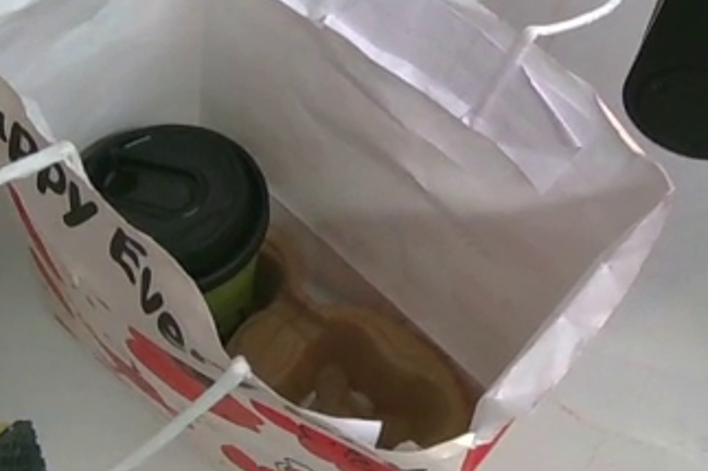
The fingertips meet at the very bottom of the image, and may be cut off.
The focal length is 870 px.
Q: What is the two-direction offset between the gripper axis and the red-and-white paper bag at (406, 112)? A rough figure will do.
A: 2 cm left and 7 cm down
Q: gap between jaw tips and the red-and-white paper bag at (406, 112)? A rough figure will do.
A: Approximately 26 cm
